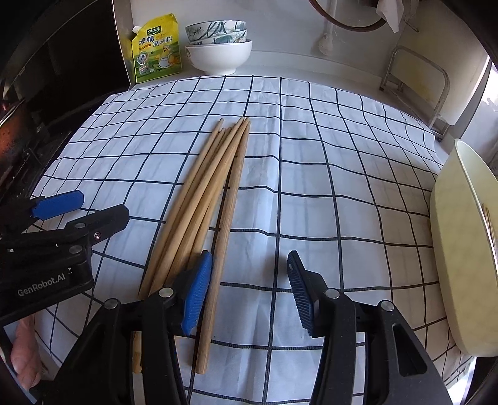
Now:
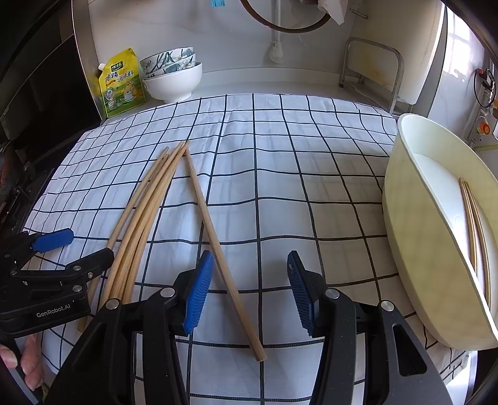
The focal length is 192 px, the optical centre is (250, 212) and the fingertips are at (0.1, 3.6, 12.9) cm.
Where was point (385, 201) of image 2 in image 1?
[436, 215]
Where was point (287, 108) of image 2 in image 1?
[342, 104]
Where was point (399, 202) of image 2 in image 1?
[454, 220]
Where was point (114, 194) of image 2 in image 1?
[156, 165]
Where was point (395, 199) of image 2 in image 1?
[449, 216]
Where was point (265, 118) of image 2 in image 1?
[323, 110]
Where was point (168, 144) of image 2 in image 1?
[222, 117]
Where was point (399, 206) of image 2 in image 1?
[453, 223]
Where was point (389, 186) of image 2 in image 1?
[443, 203]
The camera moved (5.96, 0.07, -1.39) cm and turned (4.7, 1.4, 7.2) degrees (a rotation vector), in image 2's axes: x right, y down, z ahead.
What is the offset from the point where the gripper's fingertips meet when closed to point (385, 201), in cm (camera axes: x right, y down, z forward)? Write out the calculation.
In image 1: (436, 215)
Lens distortion: too large to triangulate
Depth ~ 13.9 cm
Right of the camera ~ 12.1 cm
Down from the camera ~ -1.0 cm
Offset = (right, down, depth) - fingertips = (12.1, -1.0, 13.9) - (0.1, 3.6, 12.9) = (12.0, -4.6, 1.0) cm
Between the fingers? no
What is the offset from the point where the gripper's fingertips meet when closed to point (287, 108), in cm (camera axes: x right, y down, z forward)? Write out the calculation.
In image 1: (342, 104)
Lens distortion: too large to triangulate
Depth ~ 27.7 cm
Right of the camera ~ 6.1 cm
Down from the camera ~ -17.0 cm
Offset = (right, down, depth) - fingertips = (6.1, -17.0, 27.7) - (0.1, 3.6, 12.9) = (6.0, -20.6, 14.8) cm
Between the fingers? no
